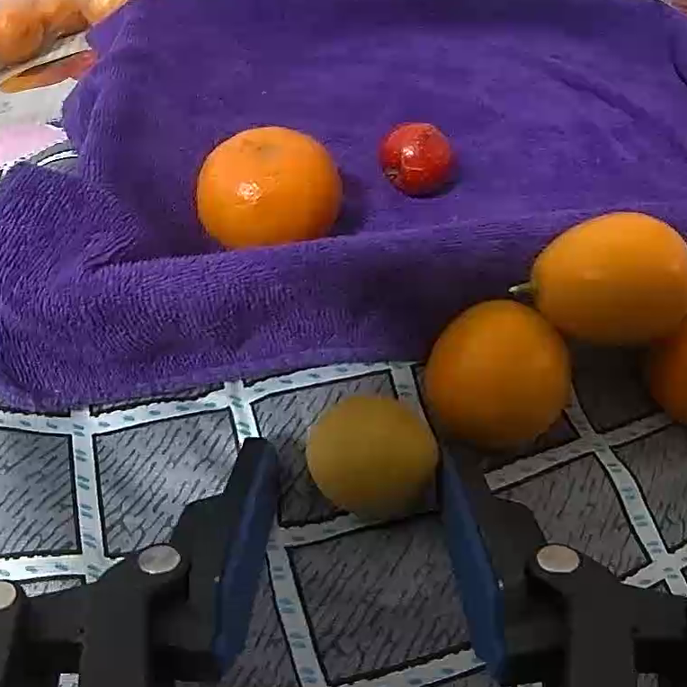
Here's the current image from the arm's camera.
**Question:** A shout from the camera bounces off each object. Which of the small yellow-green fruit located at x=372, y=451 or the small red fruit located at x=417, y=159 sends its echo back slower?
A. the small yellow-green fruit
B. the small red fruit
**Answer:** B.

**Question:** With 12 o'clock as straight ahead, which is closer to the direction of the purple towel located at x=567, y=98 for a viewer in front of the camera looking back at it: 9 o'clock or 3 o'clock?
A. 9 o'clock
B. 3 o'clock
**Answer:** A.

**Question:** To stretch a string straight from the camera to one object, which needs the longer string, the small yellow-green fruit located at x=372, y=451 or the small red fruit located at x=417, y=159?
A. the small red fruit
B. the small yellow-green fruit
**Answer:** A.

